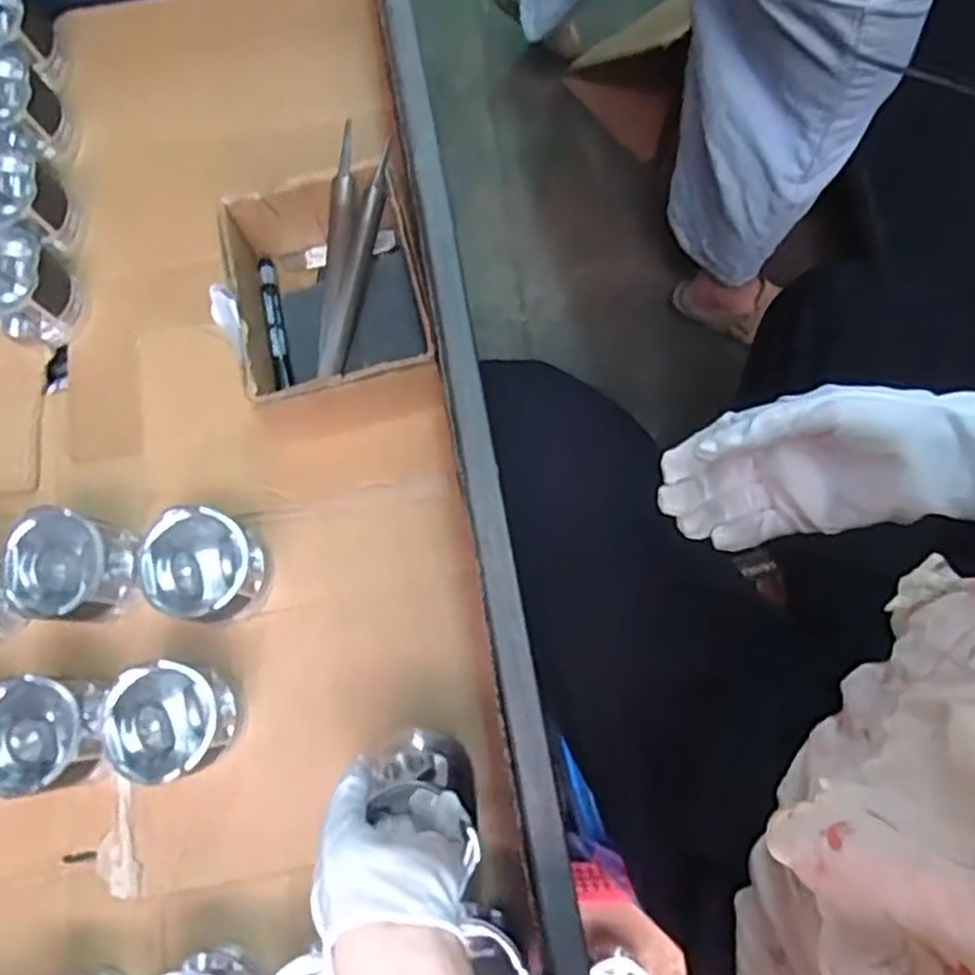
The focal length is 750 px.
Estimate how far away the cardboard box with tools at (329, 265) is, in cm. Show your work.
Edge pixels: (347, 121), (402, 366)
Physical size ~ 21.6 cm
Apparent size = sqrt((402 - 347)**2 + (366 - 121)**2) = 251 px
Distance from the camera = focal length * physical size / apparent size = 750 * 21.6 / 251 = 64.5 cm
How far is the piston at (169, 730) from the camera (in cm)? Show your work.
Edge pixels: (100, 722), (238, 722)
Physical size ~ 10.6 cm
Apparent size = 238 - 100 = 138 px
Distance from the camera = focal length * physical size / apparent size = 750 * 10.6 / 138 = 57.6 cm
